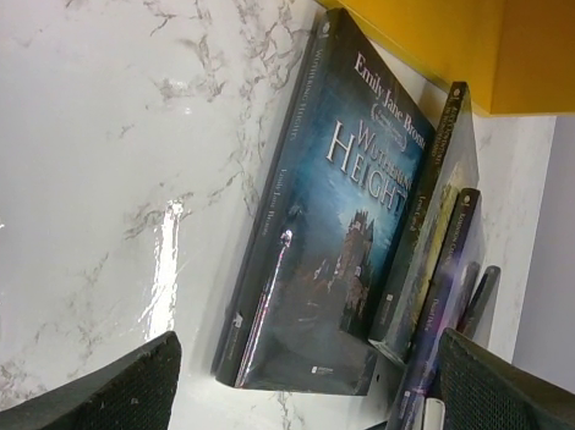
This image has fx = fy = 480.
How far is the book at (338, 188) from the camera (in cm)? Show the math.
Actual size ≈ 21.3 cm
Endpoints: (288, 389), (374, 49)
Apparent size = √((374 − 288)² + (389 − 49)²) = 351 px
Depth = focal length × actual size / apparent size = 480 × 21.3 / 351 = 29.1 cm
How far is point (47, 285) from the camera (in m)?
0.184
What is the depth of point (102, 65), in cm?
18.6
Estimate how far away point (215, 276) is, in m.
0.252
